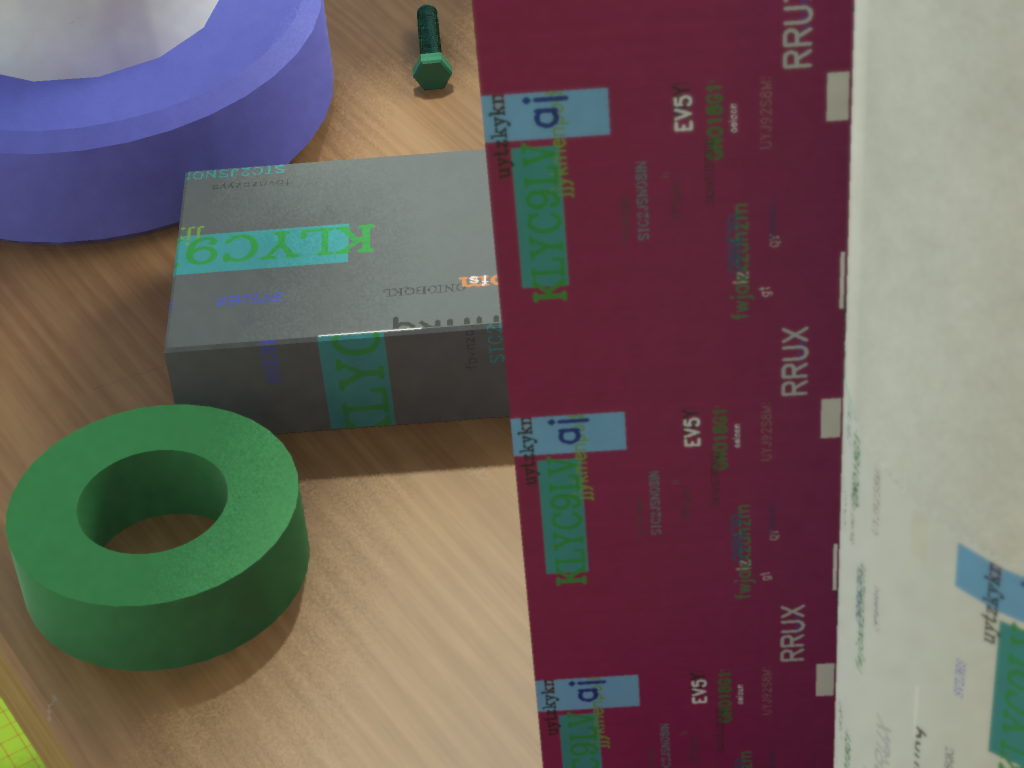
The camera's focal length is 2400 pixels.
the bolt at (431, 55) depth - 64.8 cm
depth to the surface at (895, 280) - 27.9 cm
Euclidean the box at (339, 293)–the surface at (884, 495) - 25.7 cm
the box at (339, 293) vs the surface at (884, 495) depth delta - 24.0 cm
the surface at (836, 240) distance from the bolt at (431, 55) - 30.7 cm
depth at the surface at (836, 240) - 35.6 cm
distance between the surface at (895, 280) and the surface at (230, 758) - 23.6 cm
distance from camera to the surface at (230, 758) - 47.5 cm
